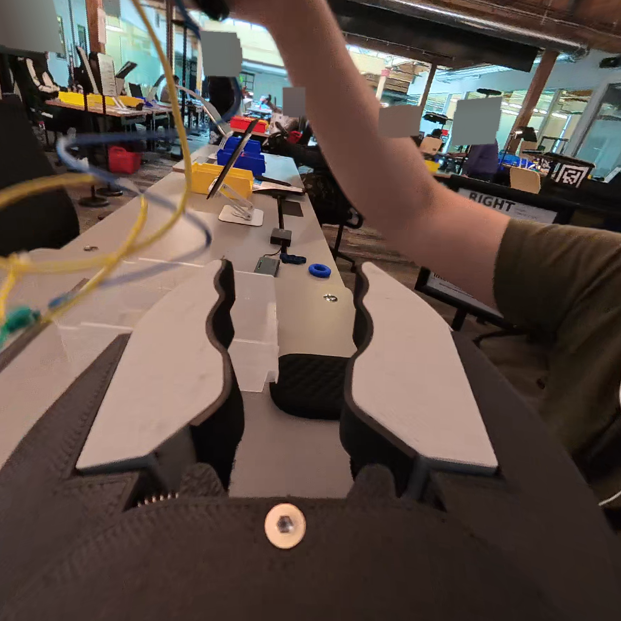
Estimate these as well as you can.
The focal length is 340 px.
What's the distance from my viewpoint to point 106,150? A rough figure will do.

3.7 m.

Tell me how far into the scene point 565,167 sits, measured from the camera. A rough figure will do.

2.3 m.

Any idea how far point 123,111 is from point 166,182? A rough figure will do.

3.1 m.

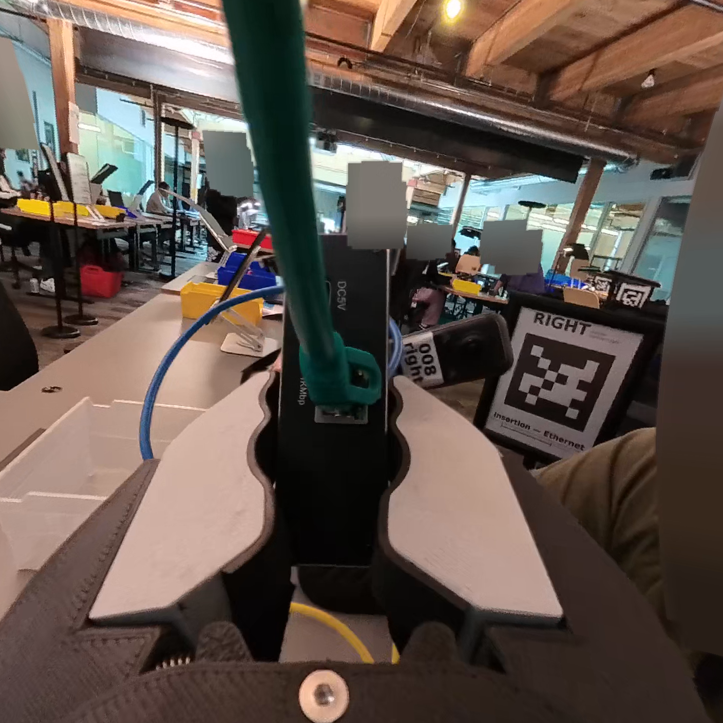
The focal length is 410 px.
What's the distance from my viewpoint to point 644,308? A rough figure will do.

2.4 m.

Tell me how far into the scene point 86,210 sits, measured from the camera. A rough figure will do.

4.1 m.

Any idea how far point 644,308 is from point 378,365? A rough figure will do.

2.8 m.

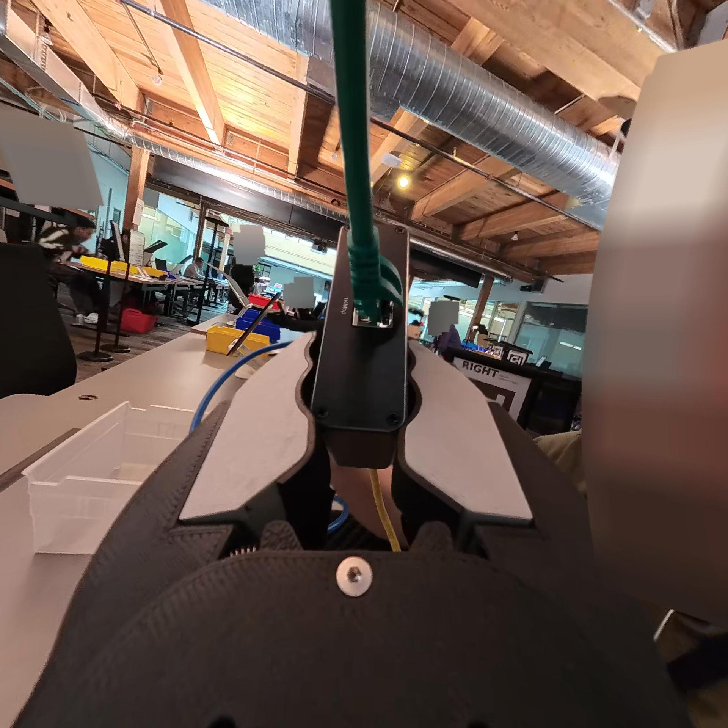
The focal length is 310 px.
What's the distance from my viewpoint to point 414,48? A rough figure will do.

1.9 m.

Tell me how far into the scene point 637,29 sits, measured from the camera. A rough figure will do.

1.9 m.

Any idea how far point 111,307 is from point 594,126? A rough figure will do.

5.3 m.

